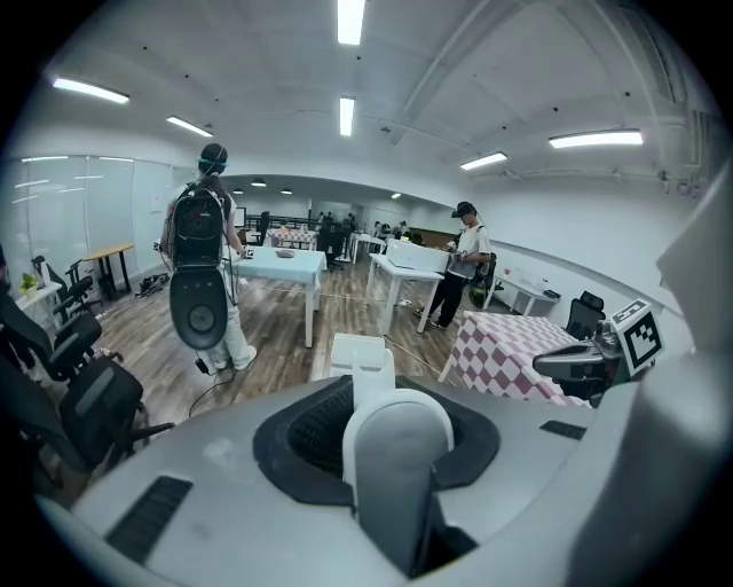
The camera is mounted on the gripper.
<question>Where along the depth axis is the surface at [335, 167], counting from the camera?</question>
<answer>about 11.6 ft</answer>
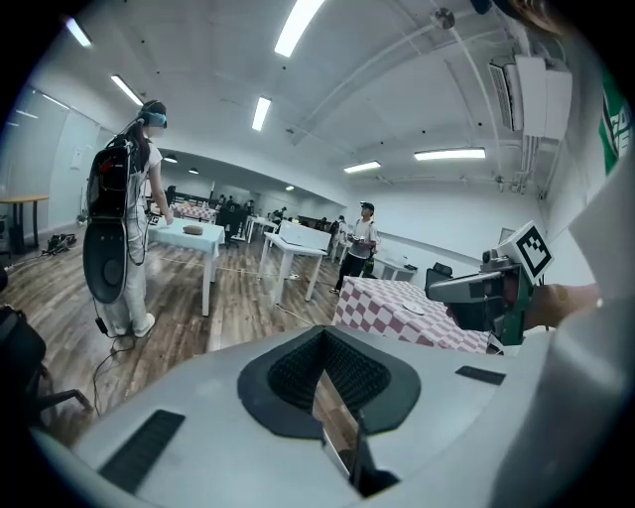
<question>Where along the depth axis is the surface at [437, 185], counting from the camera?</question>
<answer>about 10.0 ft</answer>
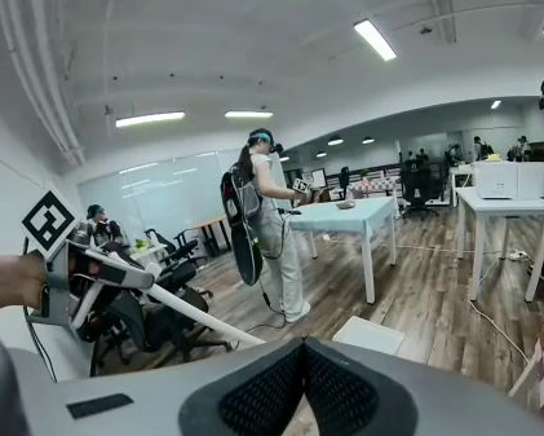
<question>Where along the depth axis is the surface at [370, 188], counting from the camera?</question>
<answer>about 11.0 ft</answer>
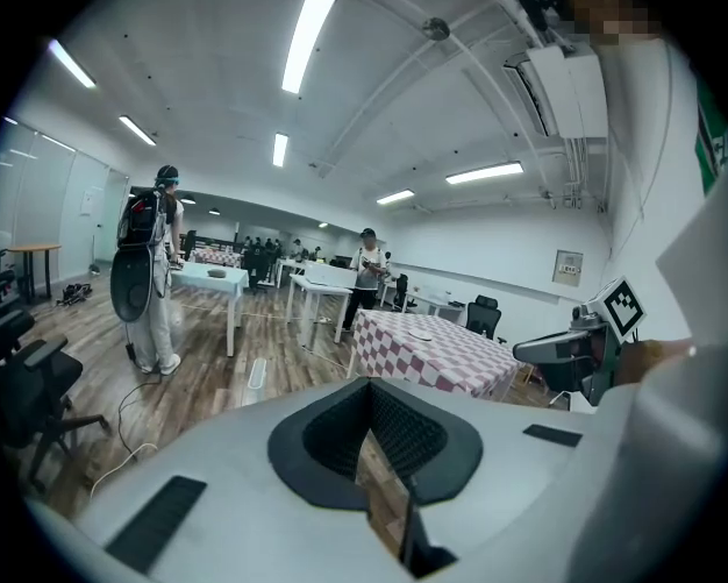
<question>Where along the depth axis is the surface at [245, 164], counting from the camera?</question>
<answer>about 10.7 ft</answer>
